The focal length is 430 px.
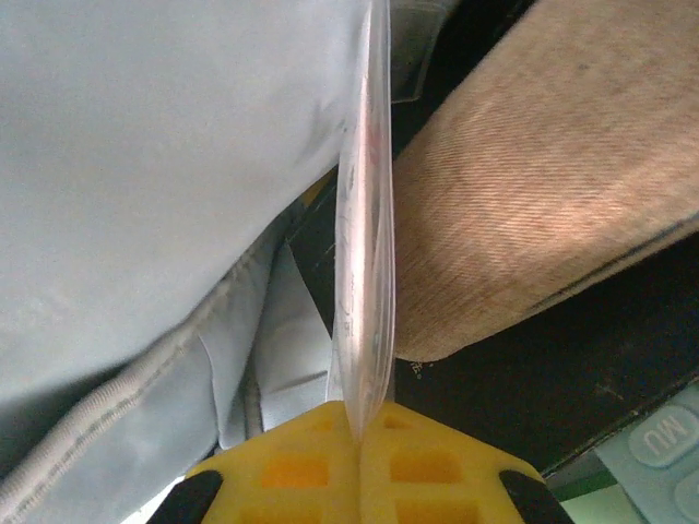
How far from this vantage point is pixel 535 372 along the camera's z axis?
4.39 inches

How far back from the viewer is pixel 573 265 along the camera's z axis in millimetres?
86

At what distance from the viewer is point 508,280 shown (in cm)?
9.3

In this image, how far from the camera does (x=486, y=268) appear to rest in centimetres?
9.4

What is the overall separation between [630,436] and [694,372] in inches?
0.95

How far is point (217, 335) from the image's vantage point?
195 millimetres

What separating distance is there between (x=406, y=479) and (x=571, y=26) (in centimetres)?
8.9

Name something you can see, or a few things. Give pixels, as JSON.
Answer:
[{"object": "calculator key", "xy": [655, 453]}, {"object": "clear plastic sleeve", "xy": [366, 218]}]

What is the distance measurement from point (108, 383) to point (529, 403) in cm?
13.1

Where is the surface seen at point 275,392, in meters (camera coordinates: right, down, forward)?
(-0.039, 0.066, 0.227)

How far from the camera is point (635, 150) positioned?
75 millimetres

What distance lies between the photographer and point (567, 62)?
0.272ft

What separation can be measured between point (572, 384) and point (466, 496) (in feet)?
0.201

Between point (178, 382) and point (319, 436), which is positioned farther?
point (178, 382)

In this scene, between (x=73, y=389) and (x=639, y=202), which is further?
(x=73, y=389)

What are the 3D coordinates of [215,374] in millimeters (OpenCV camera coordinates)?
(-59, 48, 192)

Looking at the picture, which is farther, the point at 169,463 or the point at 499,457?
the point at 169,463

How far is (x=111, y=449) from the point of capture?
0.141 meters
